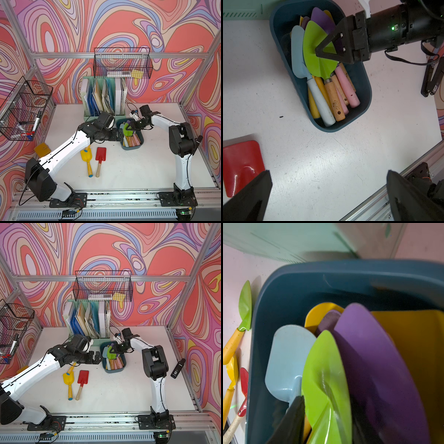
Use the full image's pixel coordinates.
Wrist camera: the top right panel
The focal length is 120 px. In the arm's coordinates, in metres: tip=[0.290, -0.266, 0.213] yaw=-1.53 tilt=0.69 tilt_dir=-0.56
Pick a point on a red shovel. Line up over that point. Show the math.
Red shovel: at (240, 166)
Spot straight below the gripper: (290, 140)
Gap right in the image ≈ -0.090 m
Gap up in the image ≈ -0.036 m
Image right, in the arm's axes = (cos(yaw), sin(yaw)) = (cos(-1.53), sin(-1.53)) = (0.041, -0.999)
Image up, in the arm's axes = (-sin(yaw), cos(yaw)) = (0.999, 0.041)
Move = gap right · image right + gap up · image up = -0.090 · (0.041, -0.999) + (-0.036) · (0.999, 0.041) = (-0.040, 0.088) m
New position = tip + move = (0.290, -0.266) + (-0.040, 0.088) = (0.250, -0.178) m
Length of the move = √((-0.040)² + 0.088²) = 0.097 m
Lined up before moving (within 0.02 m)? 0.097 ≥ 0.02, so no
